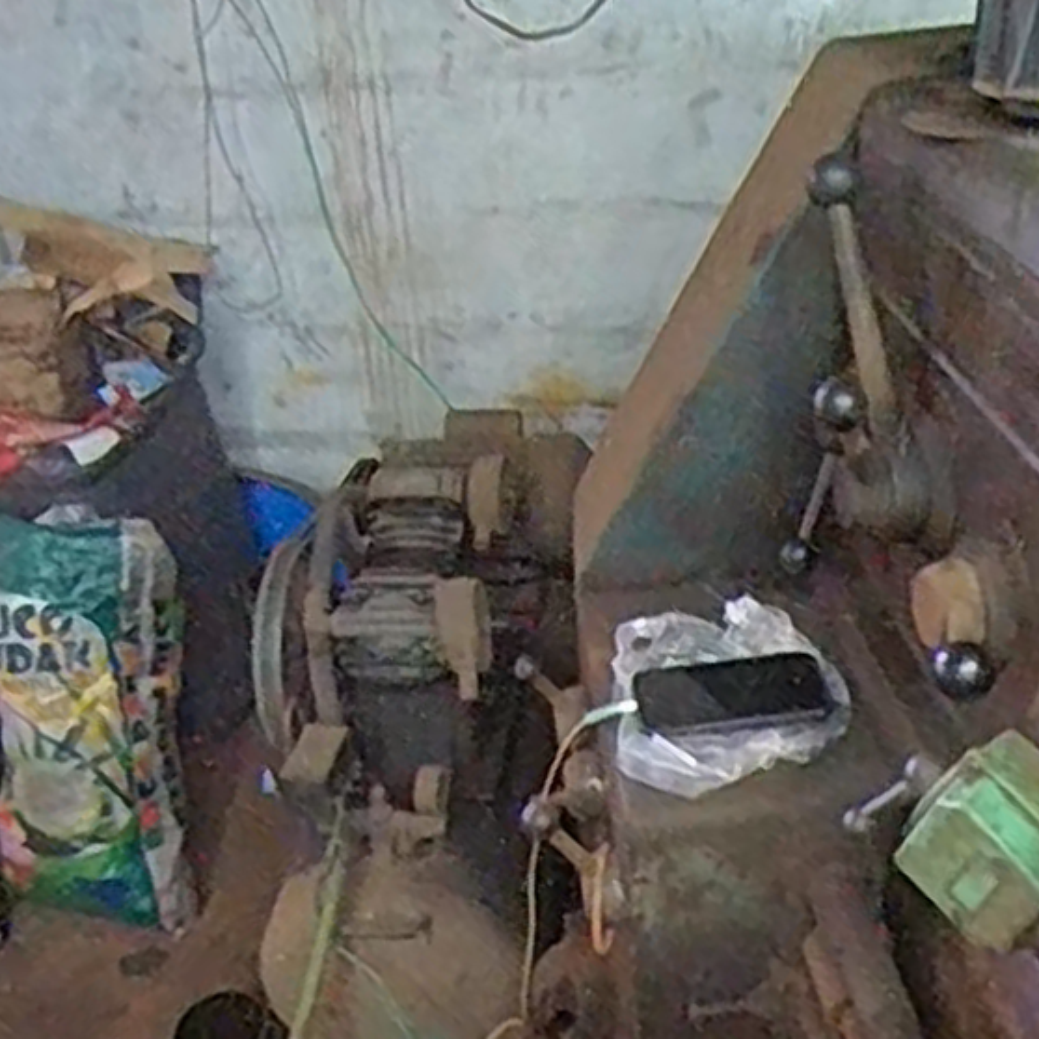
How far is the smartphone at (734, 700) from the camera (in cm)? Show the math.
Edge pixels: (634, 711), (830, 687)
Physical span parallel to the image plane ≈ 17.2 cm
Apparent span = sqrt((830 - 634)^2 + (711 - 687)^2) = 197 px
Focal length ≈ 1250 px
Distance from the camera = focal length * physical span / apparent span = 1250 * 17.2 / 197 = 109.1 cm
